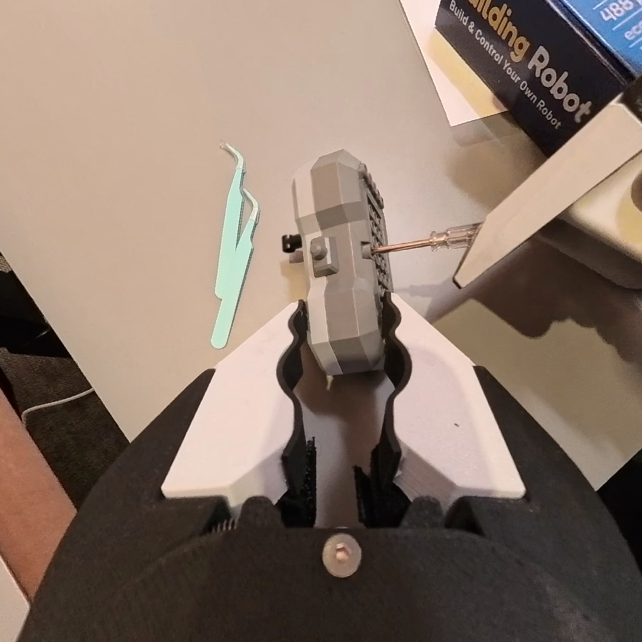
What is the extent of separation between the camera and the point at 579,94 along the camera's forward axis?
17.4cm

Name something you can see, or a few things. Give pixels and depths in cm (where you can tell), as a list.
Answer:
- pale table (108, 78): 22.6 cm
- white cable (55, 403)
- dark blue toy box (560, 37): 16.7 cm
- grey building-block module (336, 263): 13.7 cm
- white sheet (429, 37): 22.9 cm

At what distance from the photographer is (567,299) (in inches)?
7.61

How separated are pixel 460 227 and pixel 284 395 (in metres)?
0.10

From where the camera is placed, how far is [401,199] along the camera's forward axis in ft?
0.68

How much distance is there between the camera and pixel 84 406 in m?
0.93

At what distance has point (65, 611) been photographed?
1.88 inches

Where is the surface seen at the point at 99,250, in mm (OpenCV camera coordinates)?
(-132, -42, 205)

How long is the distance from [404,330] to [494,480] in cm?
5.5

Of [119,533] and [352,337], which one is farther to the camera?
[352,337]

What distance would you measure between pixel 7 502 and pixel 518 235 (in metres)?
0.20

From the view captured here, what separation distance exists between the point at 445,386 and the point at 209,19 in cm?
28.9

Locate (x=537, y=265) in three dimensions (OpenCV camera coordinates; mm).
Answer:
(141, -35, 198)

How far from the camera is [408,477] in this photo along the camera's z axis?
0.217 ft

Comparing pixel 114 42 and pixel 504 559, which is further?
pixel 114 42

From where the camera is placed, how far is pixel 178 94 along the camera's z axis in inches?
8.79

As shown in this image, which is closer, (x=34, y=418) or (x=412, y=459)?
(x=412, y=459)

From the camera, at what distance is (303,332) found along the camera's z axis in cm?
13.0
